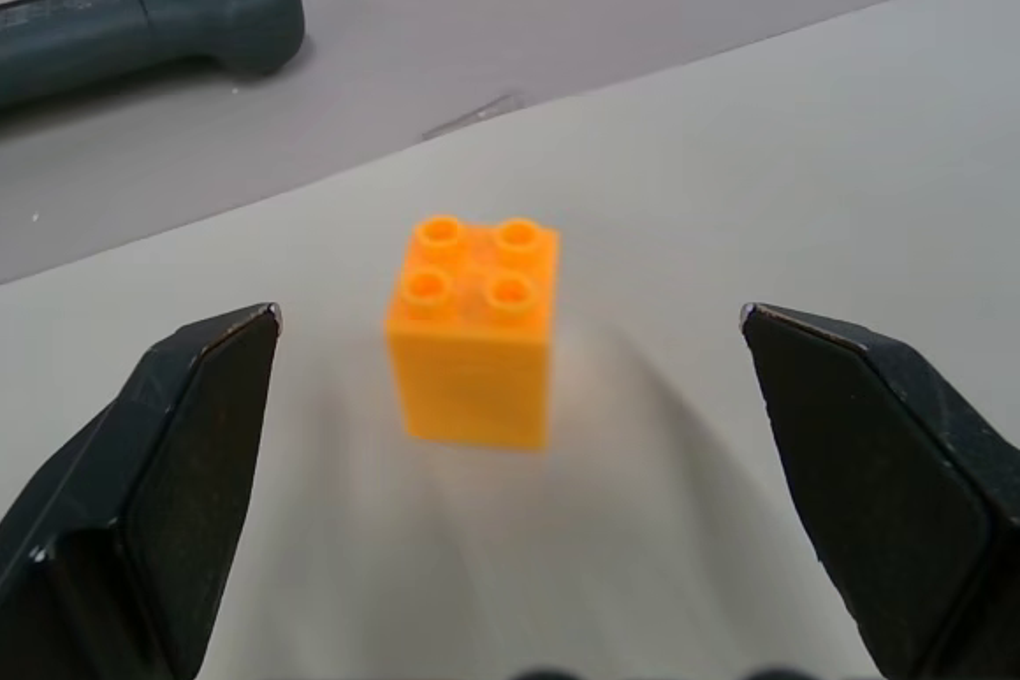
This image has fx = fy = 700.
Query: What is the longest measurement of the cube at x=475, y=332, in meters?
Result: 0.045 meters.
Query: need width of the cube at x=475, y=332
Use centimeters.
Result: 3.1 centimeters.
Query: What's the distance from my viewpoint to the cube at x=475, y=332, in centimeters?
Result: 12.7 centimeters.
